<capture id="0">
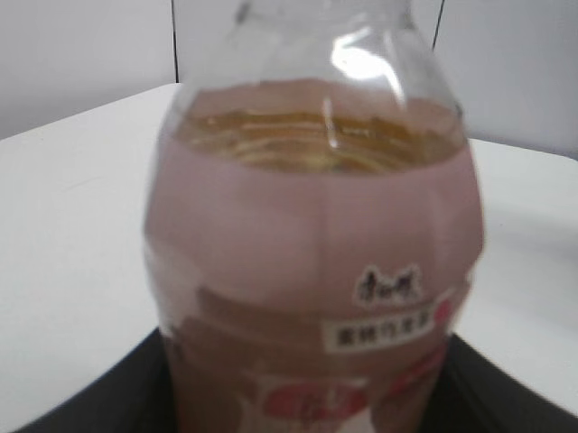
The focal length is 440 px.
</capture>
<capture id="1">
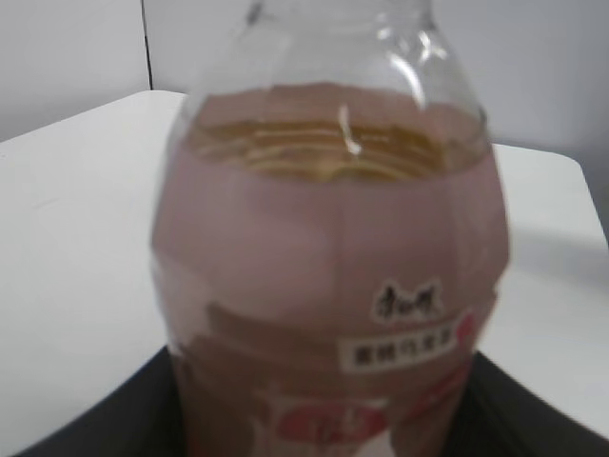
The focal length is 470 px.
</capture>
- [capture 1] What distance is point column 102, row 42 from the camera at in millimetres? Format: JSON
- {"result_mm": 564}
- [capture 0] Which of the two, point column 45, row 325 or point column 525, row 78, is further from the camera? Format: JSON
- {"result": "point column 525, row 78"}
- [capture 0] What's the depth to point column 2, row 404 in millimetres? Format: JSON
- {"result_mm": 212}
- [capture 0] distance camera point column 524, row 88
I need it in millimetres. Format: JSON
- {"result_mm": 459}
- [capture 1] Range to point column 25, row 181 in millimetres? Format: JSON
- {"result_mm": 390}
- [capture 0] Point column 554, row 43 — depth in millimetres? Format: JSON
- {"result_mm": 431}
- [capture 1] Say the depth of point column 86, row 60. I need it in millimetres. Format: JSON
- {"result_mm": 555}
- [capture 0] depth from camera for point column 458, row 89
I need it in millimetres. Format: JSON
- {"result_mm": 493}
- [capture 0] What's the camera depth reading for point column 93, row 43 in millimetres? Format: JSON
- {"result_mm": 532}
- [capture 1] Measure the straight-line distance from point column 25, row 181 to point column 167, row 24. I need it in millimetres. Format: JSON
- {"result_mm": 293}
